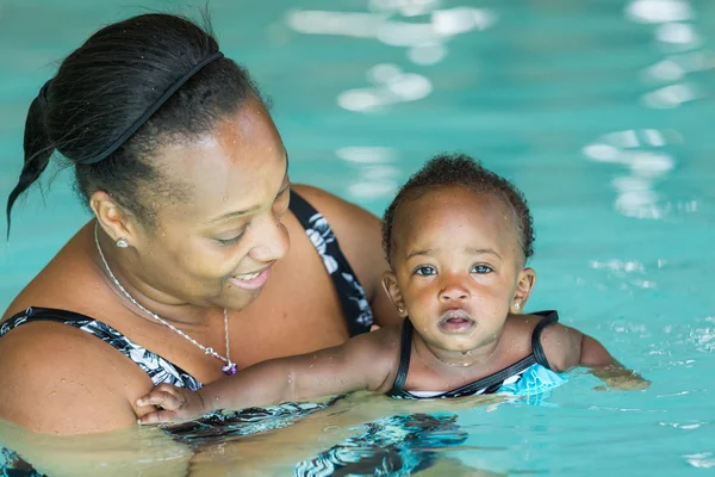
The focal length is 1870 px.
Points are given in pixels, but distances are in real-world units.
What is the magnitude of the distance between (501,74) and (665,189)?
206 cm

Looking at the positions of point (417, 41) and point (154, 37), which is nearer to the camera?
point (154, 37)

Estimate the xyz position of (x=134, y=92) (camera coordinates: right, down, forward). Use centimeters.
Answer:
(-49, -32, 413)

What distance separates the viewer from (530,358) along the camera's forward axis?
16.5 ft

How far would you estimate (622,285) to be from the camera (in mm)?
6574

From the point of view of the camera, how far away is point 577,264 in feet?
22.6

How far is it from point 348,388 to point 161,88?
1.17m

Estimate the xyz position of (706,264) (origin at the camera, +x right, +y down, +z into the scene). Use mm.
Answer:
(1256, 92, 6737)

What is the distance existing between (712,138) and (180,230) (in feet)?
15.1

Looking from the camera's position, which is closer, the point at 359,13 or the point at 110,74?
the point at 110,74

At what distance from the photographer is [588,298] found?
21.3 ft

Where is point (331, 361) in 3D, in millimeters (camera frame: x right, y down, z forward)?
(-68, 326, 4938)

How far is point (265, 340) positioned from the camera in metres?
5.14

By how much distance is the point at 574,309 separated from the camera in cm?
642

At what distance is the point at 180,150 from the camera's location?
4.20m

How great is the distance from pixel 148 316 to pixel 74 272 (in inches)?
9.7

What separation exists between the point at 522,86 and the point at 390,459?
5.17 meters

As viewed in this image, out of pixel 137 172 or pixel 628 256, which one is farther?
pixel 628 256

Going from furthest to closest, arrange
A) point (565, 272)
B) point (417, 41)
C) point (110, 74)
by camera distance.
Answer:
point (417, 41) → point (565, 272) → point (110, 74)

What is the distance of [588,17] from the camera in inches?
409

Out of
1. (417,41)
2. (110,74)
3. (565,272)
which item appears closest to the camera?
(110,74)

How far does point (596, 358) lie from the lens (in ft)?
17.1

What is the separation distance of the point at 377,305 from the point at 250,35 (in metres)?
5.21
